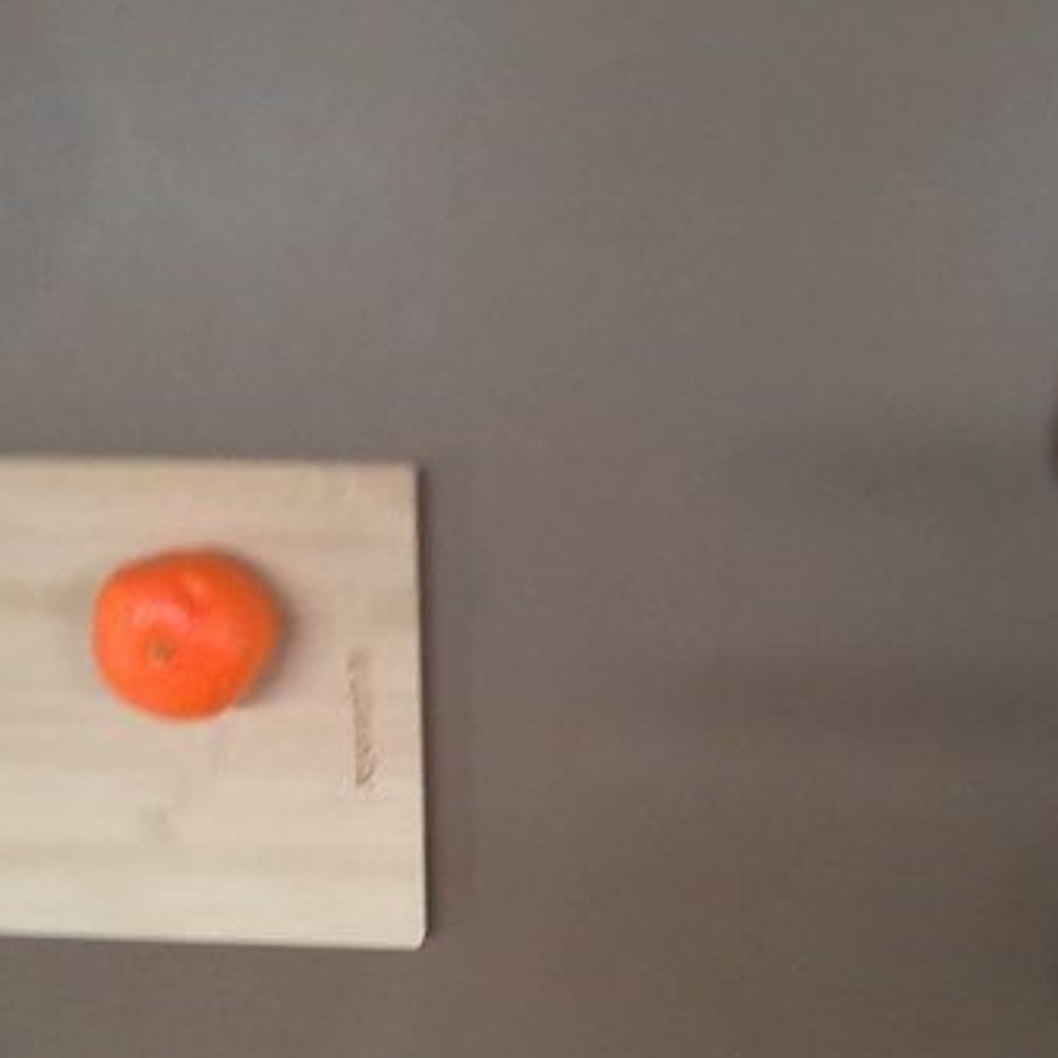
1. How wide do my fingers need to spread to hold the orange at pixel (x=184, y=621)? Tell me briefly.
Approximately 7.5 centimeters.
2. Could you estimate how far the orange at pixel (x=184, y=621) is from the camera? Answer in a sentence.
I'd say 50.5 centimeters.
